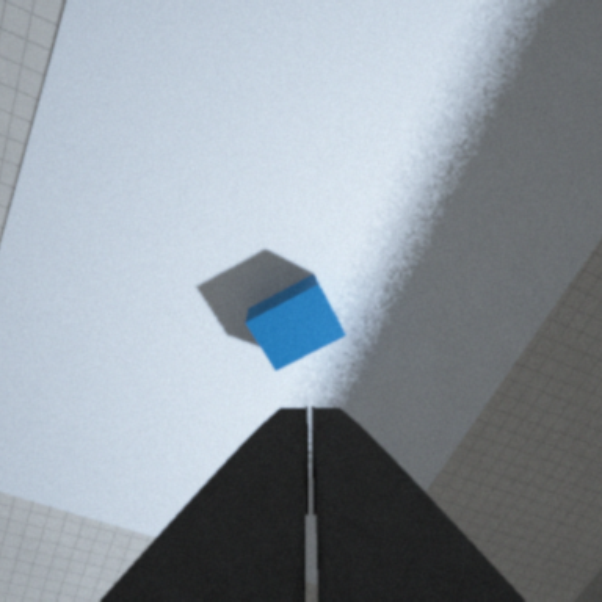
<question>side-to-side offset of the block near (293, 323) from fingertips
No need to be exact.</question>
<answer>left by 1 cm</answer>
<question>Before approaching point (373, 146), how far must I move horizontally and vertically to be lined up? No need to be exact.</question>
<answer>right by 4 cm, up by 9 cm</answer>
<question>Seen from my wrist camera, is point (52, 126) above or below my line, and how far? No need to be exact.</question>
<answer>up by 10 cm</answer>
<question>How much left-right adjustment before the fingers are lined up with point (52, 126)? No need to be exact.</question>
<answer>left by 16 cm</answer>
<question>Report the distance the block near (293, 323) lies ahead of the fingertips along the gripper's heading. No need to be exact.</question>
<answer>approximately 15 cm</answer>
